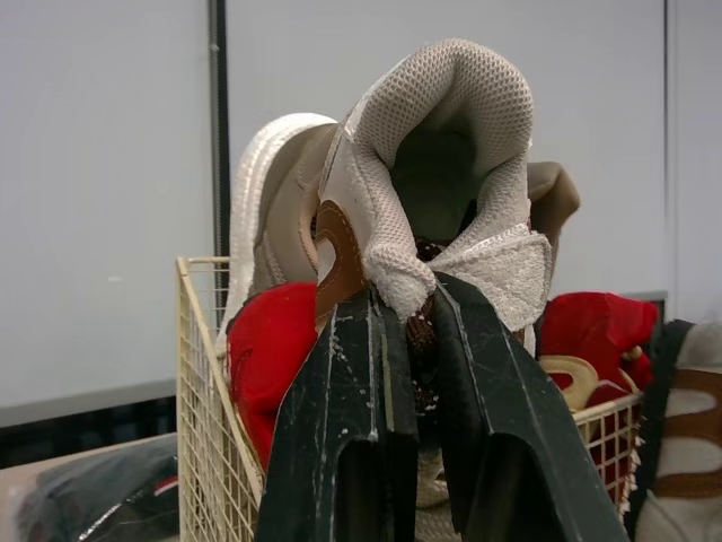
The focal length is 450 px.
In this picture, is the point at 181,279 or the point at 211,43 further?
the point at 211,43

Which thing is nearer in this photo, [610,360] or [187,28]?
[610,360]

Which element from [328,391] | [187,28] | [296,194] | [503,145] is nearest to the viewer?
[328,391]

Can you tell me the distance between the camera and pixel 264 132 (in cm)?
23.6

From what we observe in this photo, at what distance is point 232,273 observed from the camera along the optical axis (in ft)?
0.706

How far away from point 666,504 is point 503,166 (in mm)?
198

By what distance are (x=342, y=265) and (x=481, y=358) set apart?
50mm

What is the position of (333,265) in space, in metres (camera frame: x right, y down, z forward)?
(-0.008, 0.000, 0.112)

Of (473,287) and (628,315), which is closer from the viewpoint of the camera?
(473,287)

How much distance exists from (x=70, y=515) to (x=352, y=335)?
0.413 meters

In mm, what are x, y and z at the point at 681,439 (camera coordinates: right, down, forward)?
(148, 81, 204)

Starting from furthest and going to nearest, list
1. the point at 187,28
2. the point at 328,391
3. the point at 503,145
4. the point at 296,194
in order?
the point at 187,28 → the point at 296,194 → the point at 503,145 → the point at 328,391

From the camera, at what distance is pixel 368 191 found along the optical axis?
0.093 metres

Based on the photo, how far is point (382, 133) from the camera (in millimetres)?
91

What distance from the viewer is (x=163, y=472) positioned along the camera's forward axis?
0.389 meters

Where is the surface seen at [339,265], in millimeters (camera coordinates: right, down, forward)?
(-6, 0, 110)

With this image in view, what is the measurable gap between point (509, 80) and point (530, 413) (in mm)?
63

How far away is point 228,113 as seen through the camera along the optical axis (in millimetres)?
758

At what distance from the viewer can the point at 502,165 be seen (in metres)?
0.101

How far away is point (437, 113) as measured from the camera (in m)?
0.094

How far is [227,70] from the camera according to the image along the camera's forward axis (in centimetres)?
75.2
